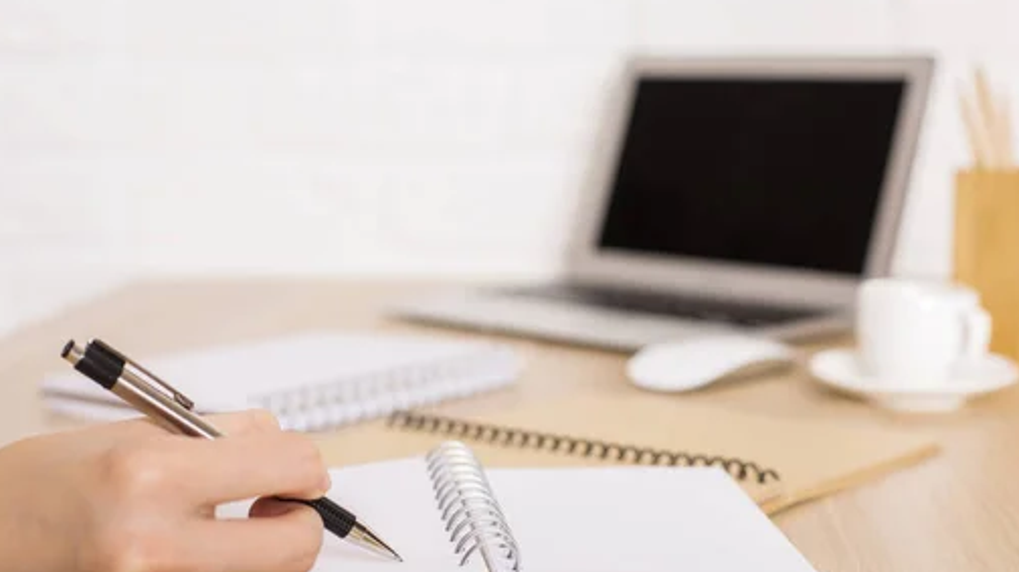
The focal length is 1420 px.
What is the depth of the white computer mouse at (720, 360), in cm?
104.8
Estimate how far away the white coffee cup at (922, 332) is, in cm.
100.4
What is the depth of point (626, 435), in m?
0.863
